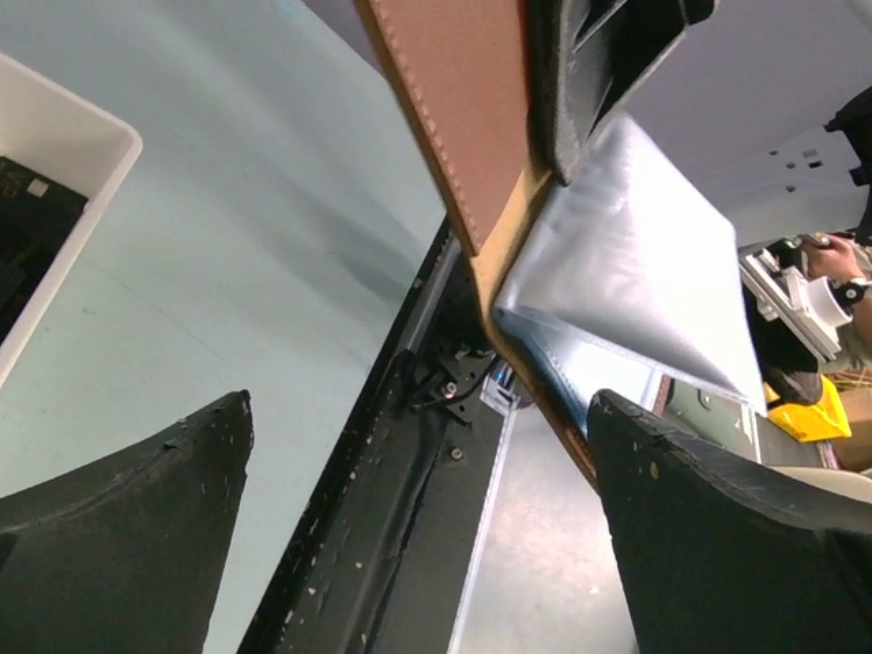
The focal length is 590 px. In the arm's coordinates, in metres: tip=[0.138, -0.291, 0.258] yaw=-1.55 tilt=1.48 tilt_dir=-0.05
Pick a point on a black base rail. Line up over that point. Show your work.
Black base rail: pixel (387, 492)
Going straight down, the gripper lands at: (146, 569)
Gap right in the picture ≈ 0.156 m
Gap up in the picture ≈ 0.072 m
Picture right, in the arm's axes = (cos(yaw), sin(yaw)) = (cos(-1.55), sin(-1.55)) = (0.021, -1.000)
Picture up, in the arm's axes = (-sin(yaw), cos(yaw)) = (1.000, 0.021)
Move = gap right × picture right + gap up × picture up = 0.156 × (0.021, -1.000) + 0.072 × (1.000, 0.021) = (0.075, -0.154) m
Goal = tip + move = (0.138, -0.291) + (0.075, -0.154) = (0.213, -0.445) m
Distance to move = √(0.075² + (-0.154)²) = 0.171 m
Lined up before moving (within 0.02 m)? 0.171 ≥ 0.02, so no
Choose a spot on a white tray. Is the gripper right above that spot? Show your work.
White tray: pixel (48, 130)
Going straight down, the gripper lands at: (146, 569)
Gap right in the picture ≈ -0.126 m
Gap up in the picture ≈ 0.234 m
Picture right, in the arm's axes = (cos(yaw), sin(yaw)) = (cos(-1.55), sin(-1.55)) = (0.021, -1.000)
Picture up, in the arm's axes = (-sin(yaw), cos(yaw)) = (1.000, 0.021)
Move = gap right × picture right + gap up × picture up = -0.126 × (0.021, -1.000) + 0.234 × (1.000, 0.021) = (0.231, 0.131) m
Goal = tip + move = (0.138, -0.291) + (0.231, 0.131) = (0.369, -0.160) m
Distance to move = √(0.231² + 0.131²) = 0.266 m
Lined up (within 0.02 m)? 0.266 ≥ 0.02, so no
